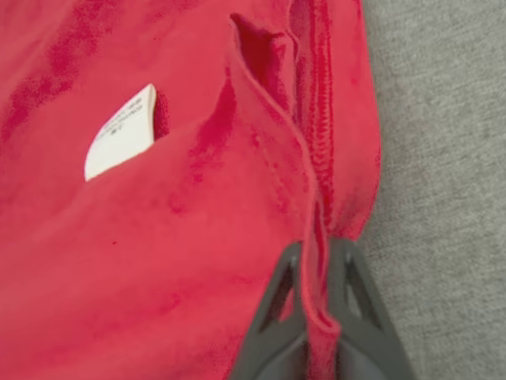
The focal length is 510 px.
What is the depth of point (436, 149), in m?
0.134
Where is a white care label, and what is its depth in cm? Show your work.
Position in the image: (125, 136)
Edge pixels: (84, 170), (153, 111)
Size in the image = sqrt((153 - 84)^2 + (170 - 111)^2) = 91 px
True size: about 3.0 cm
Depth = focal length * true size / size in the image = 510 * 3.0 / 91 = 16.8 cm
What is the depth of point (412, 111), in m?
0.142
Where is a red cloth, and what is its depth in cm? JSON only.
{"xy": [7, 315], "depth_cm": 14.4}
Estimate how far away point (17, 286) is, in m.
0.151
